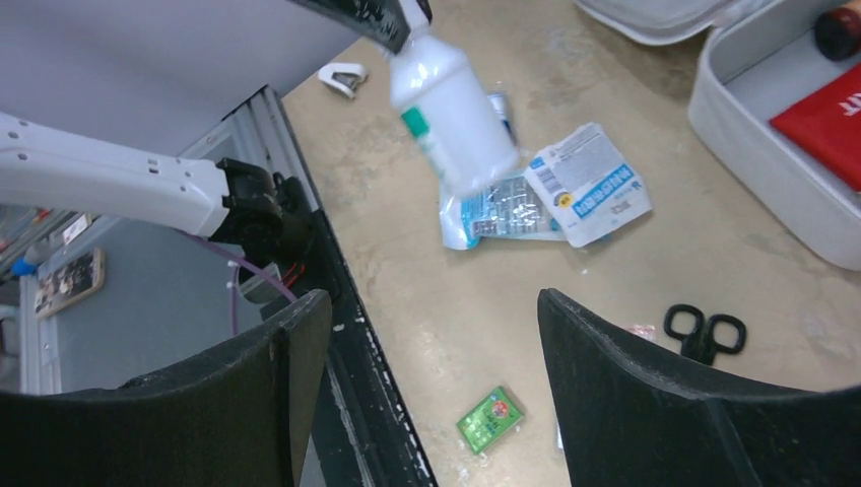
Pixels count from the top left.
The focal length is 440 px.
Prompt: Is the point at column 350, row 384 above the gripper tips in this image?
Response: no

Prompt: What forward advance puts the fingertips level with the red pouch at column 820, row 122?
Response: about 239 millimetres

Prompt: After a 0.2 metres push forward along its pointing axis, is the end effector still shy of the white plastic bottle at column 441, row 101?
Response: no

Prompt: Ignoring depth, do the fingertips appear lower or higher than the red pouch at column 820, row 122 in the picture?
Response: lower

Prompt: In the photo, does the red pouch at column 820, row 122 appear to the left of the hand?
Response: no

